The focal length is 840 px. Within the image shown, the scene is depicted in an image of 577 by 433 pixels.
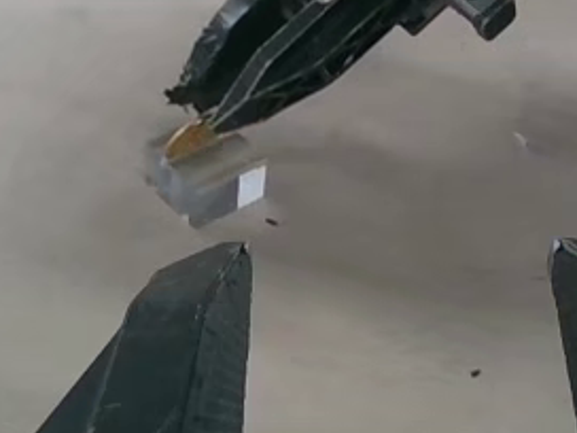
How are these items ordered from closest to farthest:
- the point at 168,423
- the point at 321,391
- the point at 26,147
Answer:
the point at 168,423
the point at 321,391
the point at 26,147

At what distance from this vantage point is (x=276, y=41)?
0.803 feet

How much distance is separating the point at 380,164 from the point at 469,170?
0.032m

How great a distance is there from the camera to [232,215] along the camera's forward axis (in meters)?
0.274

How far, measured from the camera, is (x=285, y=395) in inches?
8.79

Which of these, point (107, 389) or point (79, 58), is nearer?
point (107, 389)

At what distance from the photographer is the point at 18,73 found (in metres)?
0.316

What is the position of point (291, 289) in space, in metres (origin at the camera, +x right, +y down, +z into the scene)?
(0.001, 0.022, 0.251)

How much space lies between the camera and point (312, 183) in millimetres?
287

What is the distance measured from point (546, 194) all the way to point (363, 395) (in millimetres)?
112

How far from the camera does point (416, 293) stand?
0.253 metres

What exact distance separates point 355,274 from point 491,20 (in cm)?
8.6

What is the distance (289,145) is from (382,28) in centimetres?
6.6

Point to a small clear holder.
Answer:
(206,179)

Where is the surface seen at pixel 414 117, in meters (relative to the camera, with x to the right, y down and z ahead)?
(0.048, -0.037, 0.316)

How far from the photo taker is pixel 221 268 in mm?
88

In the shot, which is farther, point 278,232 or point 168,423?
point 278,232

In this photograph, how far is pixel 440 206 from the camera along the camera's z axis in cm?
28.2
